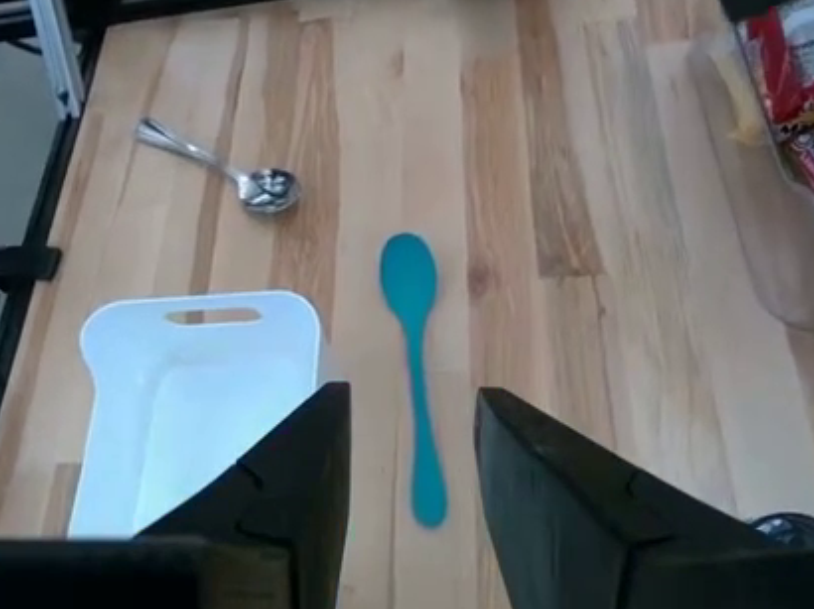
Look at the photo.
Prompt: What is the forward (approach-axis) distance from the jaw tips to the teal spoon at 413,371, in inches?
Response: Approximately 10.1in

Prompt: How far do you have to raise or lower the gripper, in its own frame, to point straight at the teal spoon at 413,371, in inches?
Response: Down by 4.8in

